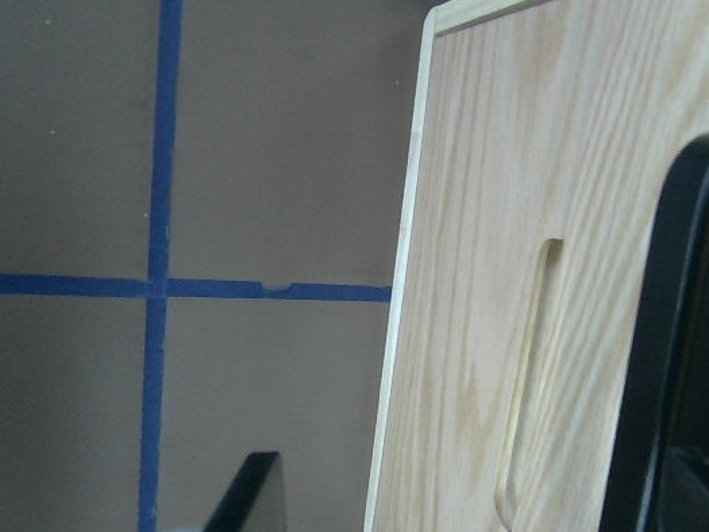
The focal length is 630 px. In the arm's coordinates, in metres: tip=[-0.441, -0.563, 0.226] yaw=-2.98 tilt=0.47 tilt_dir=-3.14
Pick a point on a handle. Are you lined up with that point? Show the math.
Handle: pixel (698, 334)
Spot straight below the gripper: (272, 288)
Error right in the image ≈ 0.047 m
Error up in the image ≈ 0.035 m (measured in the arm's xy plane; from this camera angle, the point appears below the landing spot)
Image right, in the arm's axes = (cos(yaw), sin(yaw)) = (cos(-2.98), sin(-2.98)) = (-0.987, -0.161)
Image up, in the arm's axes = (-sin(yaw), cos(yaw)) = (0.161, -0.987)
Move = error right × image right + error up × image up = 0.047 × (-0.987, -0.161) + 0.035 × (0.161, -0.987) = (-0.041, -0.042) m
Target = tip + move = (-0.441, -0.563) + (-0.041, -0.042) = (-0.482, -0.605) m
Length of the move = √((-0.041)² + (-0.042)²) = 0.059 m
Lined up (within 0.02 m)? 0.059 ≥ 0.02, so no
